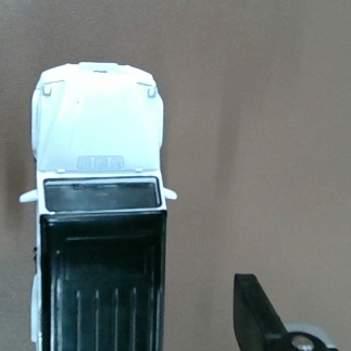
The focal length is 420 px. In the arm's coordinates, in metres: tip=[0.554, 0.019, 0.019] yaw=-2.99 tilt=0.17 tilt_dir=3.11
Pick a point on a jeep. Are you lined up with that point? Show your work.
Jeep: at (99, 143)
Going straight down, the gripper lands at: (111, 284)
Error right in the picture ≈ -0.003 m
Error up in the picture ≈ 0.056 m
Picture right, in the arm's axes = (cos(yaw), sin(yaw)) = (cos(-2.99), sin(-2.99)) = (-0.989, -0.151)
Picture up, in the arm's axes = (-sin(yaw), cos(yaw)) = (0.151, -0.989)
Move = error right * picture right + error up * picture up = -0.003 * (-0.989, -0.151) + 0.056 * (0.151, -0.989) = (0.011, -0.055) m
New position = tip + move = (0.554, 0.019) + (0.011, -0.055) = (0.565, -0.036) m
Length of the move = sqrt(0.011^2 + (-0.055)^2) = 0.056 m
Lined up (within 0.02 m)? 0.056 >= 0.02, so no
